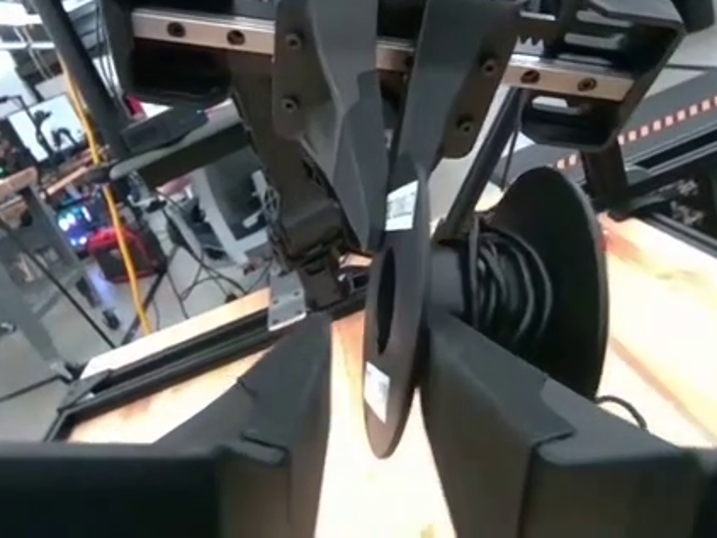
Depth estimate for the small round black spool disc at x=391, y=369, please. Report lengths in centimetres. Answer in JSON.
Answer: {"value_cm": 10.7}
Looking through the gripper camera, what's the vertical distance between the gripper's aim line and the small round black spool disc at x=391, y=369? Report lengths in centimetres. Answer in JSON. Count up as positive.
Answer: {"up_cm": -0.5}
